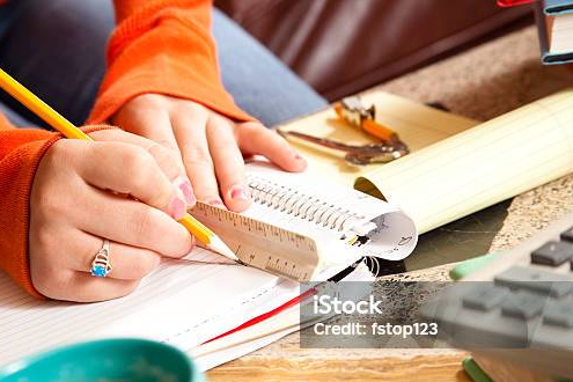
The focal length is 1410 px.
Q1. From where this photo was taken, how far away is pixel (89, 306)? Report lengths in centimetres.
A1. Roughly 64.0 centimetres.

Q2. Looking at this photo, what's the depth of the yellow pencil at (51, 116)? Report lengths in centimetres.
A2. Roughly 64.8 centimetres.

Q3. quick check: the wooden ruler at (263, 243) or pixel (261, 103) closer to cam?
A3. The wooden ruler at (263, 243).

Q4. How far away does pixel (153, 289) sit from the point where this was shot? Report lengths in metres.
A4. Roughly 0.639 metres.

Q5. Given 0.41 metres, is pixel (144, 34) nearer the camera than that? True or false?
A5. False.

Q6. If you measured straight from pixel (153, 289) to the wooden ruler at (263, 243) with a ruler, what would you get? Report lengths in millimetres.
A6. Roughly 54 millimetres.

